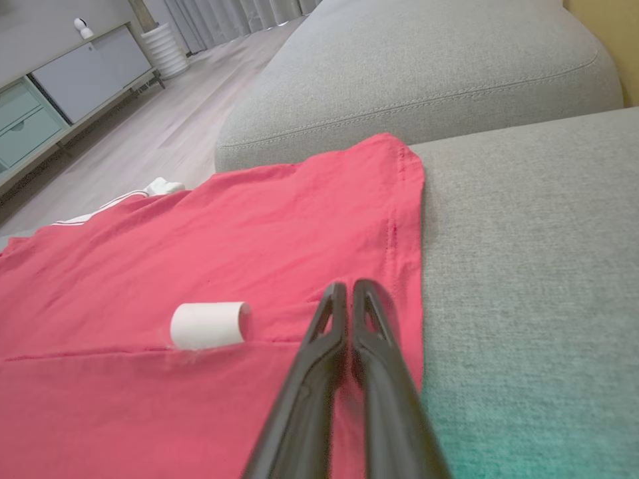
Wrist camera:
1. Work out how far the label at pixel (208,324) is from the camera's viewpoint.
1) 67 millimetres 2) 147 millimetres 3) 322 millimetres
2
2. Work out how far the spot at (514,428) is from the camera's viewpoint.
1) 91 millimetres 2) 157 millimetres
1
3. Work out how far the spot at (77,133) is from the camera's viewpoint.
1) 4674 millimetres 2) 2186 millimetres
2
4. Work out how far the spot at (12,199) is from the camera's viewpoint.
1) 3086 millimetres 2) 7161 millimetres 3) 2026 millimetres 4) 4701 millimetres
3
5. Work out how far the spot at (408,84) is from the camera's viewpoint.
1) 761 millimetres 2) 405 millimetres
2
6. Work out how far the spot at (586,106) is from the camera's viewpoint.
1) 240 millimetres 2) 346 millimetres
2
